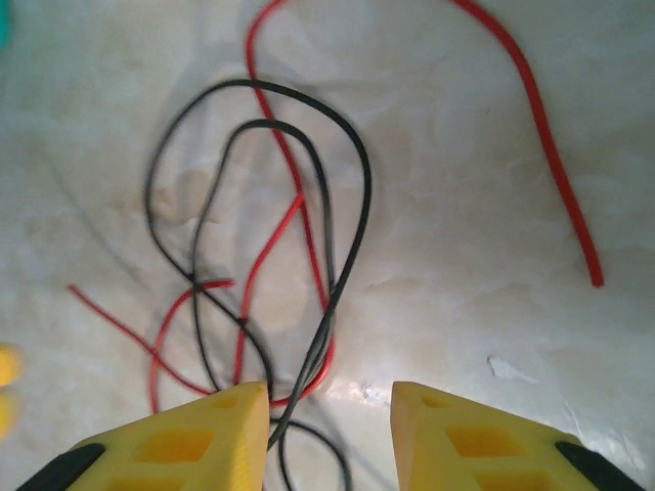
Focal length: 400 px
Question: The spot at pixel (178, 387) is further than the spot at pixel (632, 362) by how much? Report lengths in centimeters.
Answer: 9.7

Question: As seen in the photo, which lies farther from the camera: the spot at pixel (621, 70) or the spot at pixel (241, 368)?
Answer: spot at pixel (241, 368)

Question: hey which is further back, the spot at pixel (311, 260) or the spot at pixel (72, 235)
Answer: spot at pixel (72, 235)

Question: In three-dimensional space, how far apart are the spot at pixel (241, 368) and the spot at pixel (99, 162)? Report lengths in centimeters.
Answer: 14.4

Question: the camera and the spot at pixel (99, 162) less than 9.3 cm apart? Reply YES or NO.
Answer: NO

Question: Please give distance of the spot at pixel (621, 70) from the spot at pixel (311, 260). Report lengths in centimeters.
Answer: 11.9

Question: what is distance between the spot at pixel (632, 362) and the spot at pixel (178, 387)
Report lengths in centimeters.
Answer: 20.3

